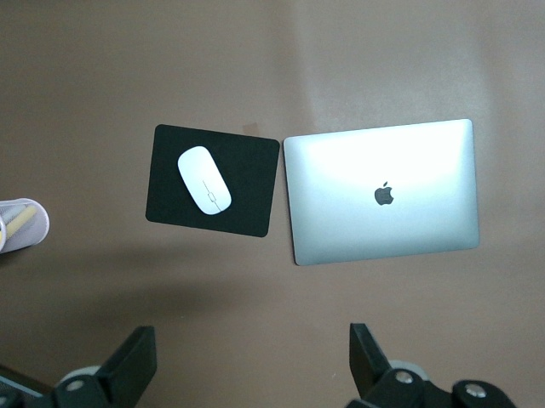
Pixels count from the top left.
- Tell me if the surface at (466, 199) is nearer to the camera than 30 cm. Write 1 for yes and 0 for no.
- 0
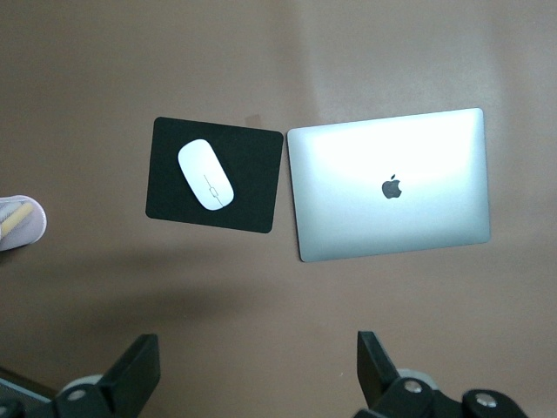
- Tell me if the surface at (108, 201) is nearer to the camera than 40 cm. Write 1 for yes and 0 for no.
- 0
